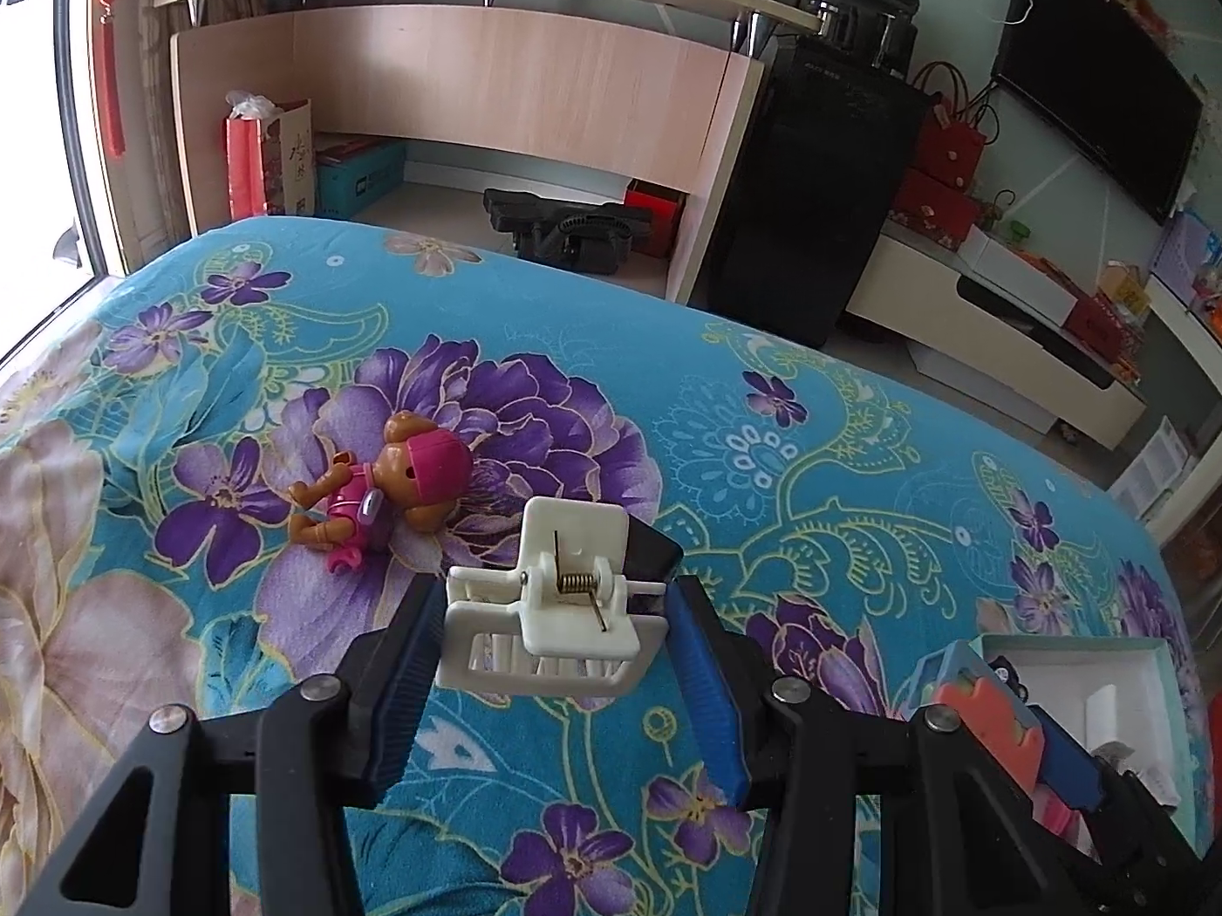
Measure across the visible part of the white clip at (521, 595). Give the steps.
Real span ≈ 3.7 cm
Edges: (447, 587), (626, 607)
Apparent span = √((626 - 447)² + (607 - 587)²) = 180 px
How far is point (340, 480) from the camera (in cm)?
20.5
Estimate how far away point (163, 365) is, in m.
0.256
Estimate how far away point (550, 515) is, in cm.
11.1
